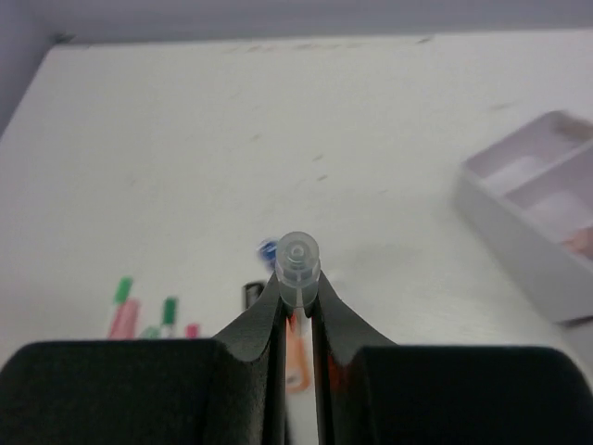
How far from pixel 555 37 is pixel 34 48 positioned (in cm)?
82.7

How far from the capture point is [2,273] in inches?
19.32

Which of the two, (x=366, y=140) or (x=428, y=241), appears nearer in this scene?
(x=428, y=241)

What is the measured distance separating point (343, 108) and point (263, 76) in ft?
0.428

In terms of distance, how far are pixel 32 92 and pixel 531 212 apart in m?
0.770

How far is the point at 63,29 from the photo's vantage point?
64.7 centimetres

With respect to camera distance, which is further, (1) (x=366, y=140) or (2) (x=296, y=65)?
(2) (x=296, y=65)

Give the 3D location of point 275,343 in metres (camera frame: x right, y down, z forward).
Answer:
(-0.007, 0.029, 0.092)

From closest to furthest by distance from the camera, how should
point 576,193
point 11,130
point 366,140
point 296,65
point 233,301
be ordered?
point 576,193, point 233,301, point 366,140, point 296,65, point 11,130

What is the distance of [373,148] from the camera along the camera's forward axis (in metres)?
0.410

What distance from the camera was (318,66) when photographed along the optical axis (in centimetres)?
47.4

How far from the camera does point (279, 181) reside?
0.427 m

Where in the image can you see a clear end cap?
[296, 260]

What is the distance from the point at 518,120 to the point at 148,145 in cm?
45.8

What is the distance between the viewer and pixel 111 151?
0.519 m

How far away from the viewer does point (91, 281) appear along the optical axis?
44.7 cm

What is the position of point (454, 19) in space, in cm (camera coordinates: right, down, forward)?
(18.6, -25.7, 44.4)

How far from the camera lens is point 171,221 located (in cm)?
44.7
